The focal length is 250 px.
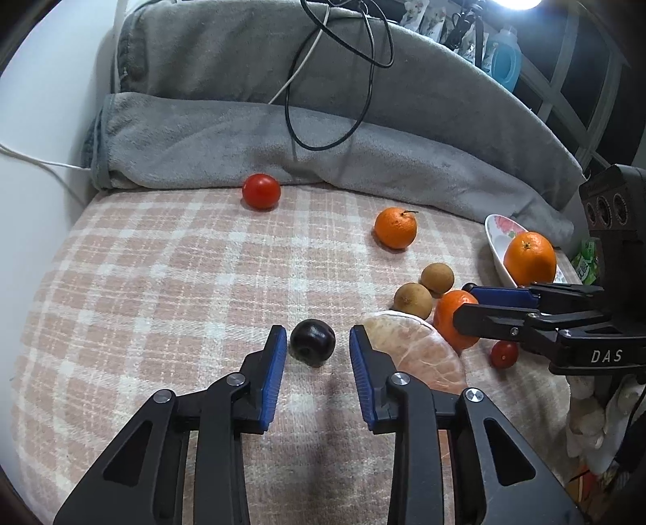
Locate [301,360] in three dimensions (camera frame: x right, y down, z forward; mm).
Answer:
(-9, 51, 131)

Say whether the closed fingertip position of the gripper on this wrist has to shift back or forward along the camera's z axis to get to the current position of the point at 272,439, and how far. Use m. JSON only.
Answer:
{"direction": "back", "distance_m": 0.032}

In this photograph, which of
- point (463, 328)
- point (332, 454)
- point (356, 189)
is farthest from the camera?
point (356, 189)

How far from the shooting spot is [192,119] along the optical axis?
0.626 feet

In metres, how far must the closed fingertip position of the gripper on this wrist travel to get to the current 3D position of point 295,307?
0.029

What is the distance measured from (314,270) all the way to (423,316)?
82 mm

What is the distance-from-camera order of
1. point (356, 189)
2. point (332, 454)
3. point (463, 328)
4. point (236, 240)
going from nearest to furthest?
point (332, 454)
point (463, 328)
point (236, 240)
point (356, 189)

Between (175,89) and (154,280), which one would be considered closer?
(154,280)

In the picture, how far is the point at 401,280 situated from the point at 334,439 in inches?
5.10

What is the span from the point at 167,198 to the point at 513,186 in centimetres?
46.5

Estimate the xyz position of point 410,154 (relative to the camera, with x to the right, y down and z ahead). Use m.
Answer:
(0.099, -0.122, 0.235)

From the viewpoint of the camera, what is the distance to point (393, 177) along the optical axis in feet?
0.816

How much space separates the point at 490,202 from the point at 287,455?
1.238ft

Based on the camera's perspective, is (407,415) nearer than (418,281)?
Yes

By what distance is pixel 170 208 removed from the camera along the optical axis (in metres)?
0.185

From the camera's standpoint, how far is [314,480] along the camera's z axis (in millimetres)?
87

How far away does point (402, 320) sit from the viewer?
5.53 inches

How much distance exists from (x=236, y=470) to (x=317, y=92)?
29.5cm

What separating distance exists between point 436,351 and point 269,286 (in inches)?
4.40

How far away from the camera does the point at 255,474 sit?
8.4 centimetres

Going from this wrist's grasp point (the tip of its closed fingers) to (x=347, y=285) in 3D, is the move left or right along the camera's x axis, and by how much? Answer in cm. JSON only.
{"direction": "right", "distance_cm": 2.1}

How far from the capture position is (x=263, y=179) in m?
0.194

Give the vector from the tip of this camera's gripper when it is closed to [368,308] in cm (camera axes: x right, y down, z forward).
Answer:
(3.5, -0.8, 3.5)

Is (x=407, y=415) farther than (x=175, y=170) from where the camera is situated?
No

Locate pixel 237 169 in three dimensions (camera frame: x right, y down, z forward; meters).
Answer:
(-0.075, -0.092, 0.210)

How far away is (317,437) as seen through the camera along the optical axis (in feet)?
0.341

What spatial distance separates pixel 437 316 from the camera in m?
0.152
